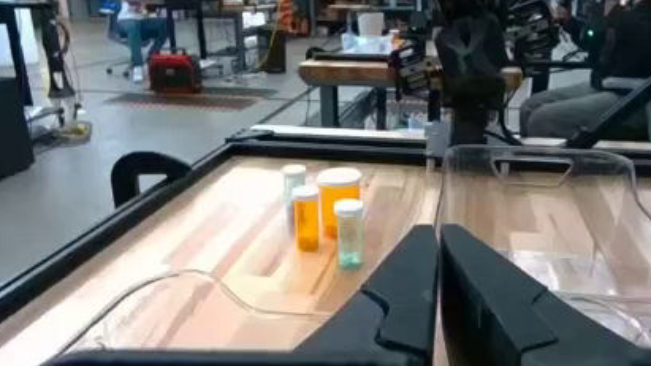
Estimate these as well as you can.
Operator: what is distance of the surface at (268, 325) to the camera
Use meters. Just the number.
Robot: 0.417
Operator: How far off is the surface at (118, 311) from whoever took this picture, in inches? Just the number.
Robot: 17.6
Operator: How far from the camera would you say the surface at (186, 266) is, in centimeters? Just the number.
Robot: 51.0
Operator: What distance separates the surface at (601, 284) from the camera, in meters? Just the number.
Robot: 0.436
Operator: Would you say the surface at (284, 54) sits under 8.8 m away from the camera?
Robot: Yes
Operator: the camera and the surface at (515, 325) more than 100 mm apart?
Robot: No
